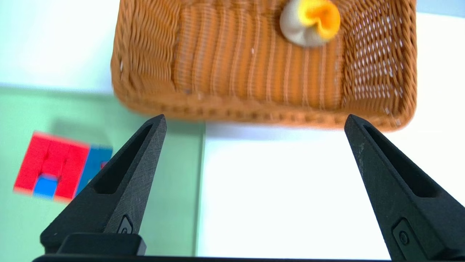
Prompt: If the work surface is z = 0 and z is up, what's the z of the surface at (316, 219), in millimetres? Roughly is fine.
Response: 0

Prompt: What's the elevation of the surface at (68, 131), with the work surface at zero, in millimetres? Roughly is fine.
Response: 0

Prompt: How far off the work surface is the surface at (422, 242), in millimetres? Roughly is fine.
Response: 232

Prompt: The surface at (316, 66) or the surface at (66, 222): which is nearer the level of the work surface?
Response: surface at (316, 66)

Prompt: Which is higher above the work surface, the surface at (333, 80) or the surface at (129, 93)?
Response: surface at (129, 93)

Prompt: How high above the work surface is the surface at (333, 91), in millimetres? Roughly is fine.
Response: 16

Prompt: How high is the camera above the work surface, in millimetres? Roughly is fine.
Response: 297

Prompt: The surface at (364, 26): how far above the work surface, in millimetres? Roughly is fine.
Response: 49

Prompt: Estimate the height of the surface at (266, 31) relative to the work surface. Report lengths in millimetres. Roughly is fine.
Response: 15

